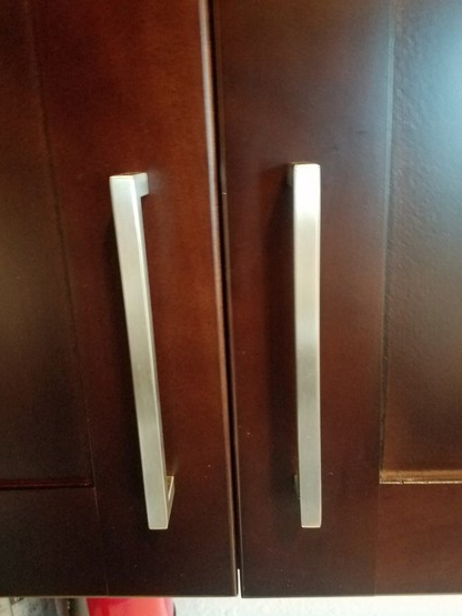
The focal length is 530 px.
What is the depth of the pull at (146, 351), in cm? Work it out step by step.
Edge pixels: (128, 174), (157, 531)
True size ≈ 16.9 cm
Apparent size = √((157 - 128)² + (531 - 174)²) = 358 px
Depth = focal length · true size / apparent size = 530 · 16.9 / 358 = 25.0 cm
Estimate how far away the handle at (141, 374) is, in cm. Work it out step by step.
Edge pixels: (127, 174), (156, 531)
True size ≈ 16.9 cm
Apparent size = √((156 - 127)² + (531 - 174)²) = 358 px
Depth = focal length · true size / apparent size = 530 · 16.9 / 358 = 25.0 cm
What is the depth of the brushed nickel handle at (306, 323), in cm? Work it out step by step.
Edge pixels: (306, 162), (304, 527)
True size ≈ 16.9 cm
Apparent size = √((306 - 304)² + (527 - 162)²) = 365 px
Depth = focal length · true size / apparent size = 530 · 16.9 / 365 = 24.5 cm
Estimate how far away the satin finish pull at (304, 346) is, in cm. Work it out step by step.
Edge pixels: (306, 162), (304, 527)
True size ≈ 16.9 cm
Apparent size = √((306 - 304)² + (527 - 162)²) = 365 px
Depth = focal length · true size / apparent size = 530 · 16.9 / 365 = 24.5 cm
